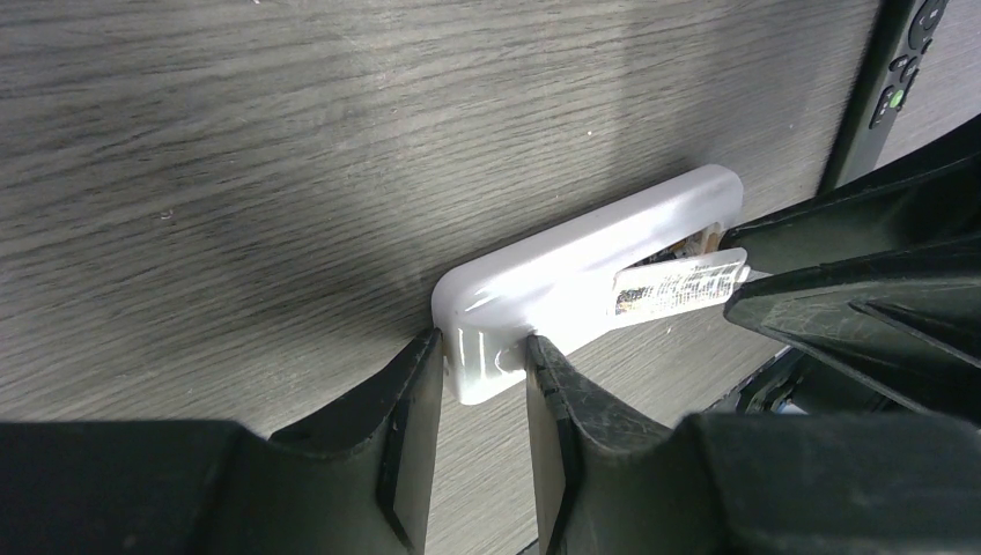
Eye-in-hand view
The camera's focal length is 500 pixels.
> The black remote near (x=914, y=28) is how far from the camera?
224 mm
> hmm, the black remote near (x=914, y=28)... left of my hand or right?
Right
